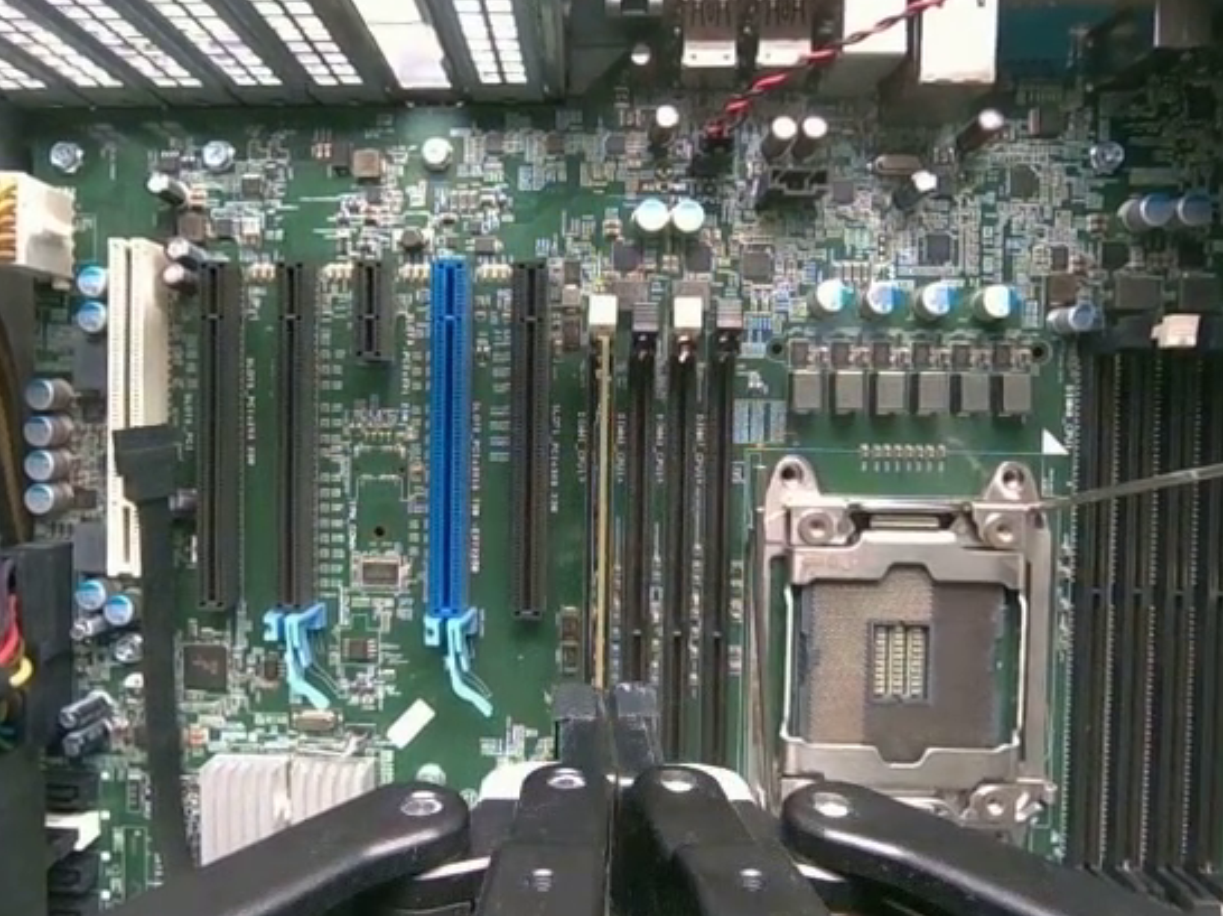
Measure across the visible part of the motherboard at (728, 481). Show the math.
True span ≈ 29.7 cm
Opposite edges: (30, 503), (1176, 467)
Apparent span = √((1176 - 30)² + (503 - 467)²) = 1147 px
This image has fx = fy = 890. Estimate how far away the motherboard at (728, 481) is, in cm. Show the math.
Depth = focal length × true span / apparent span = 890 × 29.7 / 1147 = 23.0 cm
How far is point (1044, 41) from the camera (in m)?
0.218
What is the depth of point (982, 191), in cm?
22.6
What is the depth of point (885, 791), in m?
0.225
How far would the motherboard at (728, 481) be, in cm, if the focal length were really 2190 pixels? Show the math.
Depth = focal length × true span / apparent span = 2190 × 29.7 / 1147 = 56.7 cm
